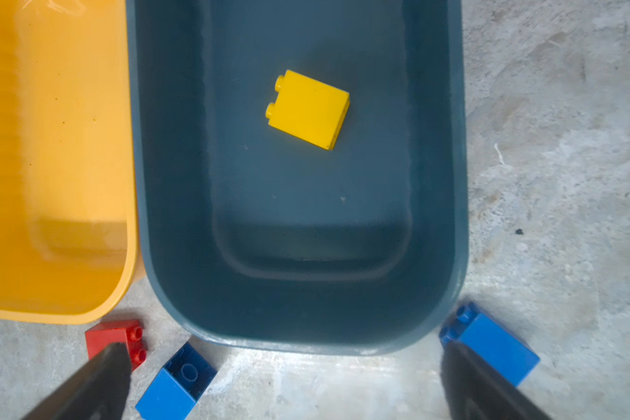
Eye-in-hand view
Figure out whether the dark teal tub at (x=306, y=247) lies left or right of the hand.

right

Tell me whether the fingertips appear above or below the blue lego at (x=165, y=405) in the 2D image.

above

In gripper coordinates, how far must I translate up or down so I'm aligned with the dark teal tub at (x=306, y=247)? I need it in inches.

down by 2.2 inches

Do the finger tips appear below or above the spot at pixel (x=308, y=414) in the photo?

above

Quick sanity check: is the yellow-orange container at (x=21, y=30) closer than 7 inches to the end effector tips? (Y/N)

N

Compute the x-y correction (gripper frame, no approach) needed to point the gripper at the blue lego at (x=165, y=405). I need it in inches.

left by 3.1 inches / down by 5.6 inches

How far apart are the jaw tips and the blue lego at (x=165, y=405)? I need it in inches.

about 7.0 inches

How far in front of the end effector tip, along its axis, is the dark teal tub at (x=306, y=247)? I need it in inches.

about 4.6 inches

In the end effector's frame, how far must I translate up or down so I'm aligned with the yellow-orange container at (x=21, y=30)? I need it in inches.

up by 2.5 inches

